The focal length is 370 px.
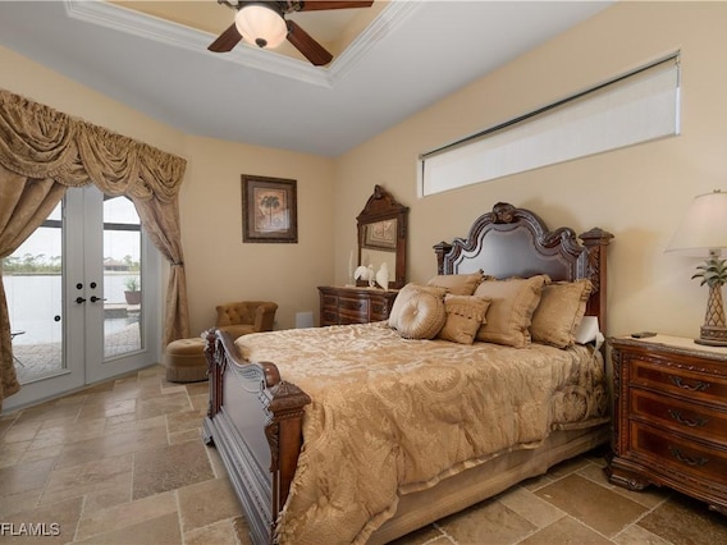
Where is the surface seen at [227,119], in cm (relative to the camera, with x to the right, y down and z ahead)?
(-162, -183, 449)

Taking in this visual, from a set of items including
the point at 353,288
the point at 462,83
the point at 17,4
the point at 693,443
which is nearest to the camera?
the point at 693,443

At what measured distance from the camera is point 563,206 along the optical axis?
2.73 meters

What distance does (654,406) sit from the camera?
6.24 feet

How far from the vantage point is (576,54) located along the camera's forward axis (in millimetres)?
2623

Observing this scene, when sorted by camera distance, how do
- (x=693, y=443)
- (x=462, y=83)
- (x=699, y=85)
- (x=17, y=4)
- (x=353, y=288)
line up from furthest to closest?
1. (x=353, y=288)
2. (x=462, y=83)
3. (x=17, y=4)
4. (x=699, y=85)
5. (x=693, y=443)

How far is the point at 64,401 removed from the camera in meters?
3.62

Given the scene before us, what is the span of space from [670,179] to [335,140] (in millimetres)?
3953

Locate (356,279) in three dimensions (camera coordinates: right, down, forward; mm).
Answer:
(-84, 92, 4940)

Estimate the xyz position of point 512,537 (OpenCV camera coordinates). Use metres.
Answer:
(0.68, 1.21, 1.65)

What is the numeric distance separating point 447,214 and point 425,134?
97cm

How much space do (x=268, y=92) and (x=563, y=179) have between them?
2922 millimetres

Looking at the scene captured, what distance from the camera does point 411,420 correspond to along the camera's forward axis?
5.20 feet

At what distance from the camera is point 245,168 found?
5.39 meters

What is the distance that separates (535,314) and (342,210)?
12.8ft

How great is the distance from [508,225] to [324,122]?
268cm

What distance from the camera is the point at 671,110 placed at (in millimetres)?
2197

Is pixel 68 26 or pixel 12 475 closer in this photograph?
pixel 12 475

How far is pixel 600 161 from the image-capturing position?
251 centimetres

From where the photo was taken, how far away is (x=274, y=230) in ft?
18.5

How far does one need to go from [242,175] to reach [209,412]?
3.60m

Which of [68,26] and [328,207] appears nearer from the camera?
[68,26]

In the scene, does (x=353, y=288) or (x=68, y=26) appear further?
(x=353, y=288)
